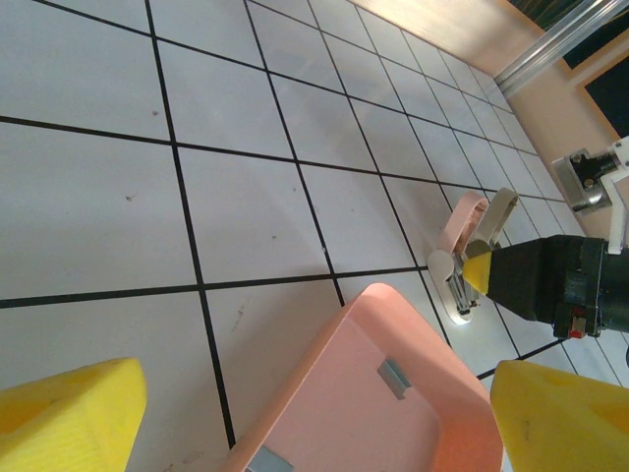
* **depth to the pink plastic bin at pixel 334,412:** 228mm
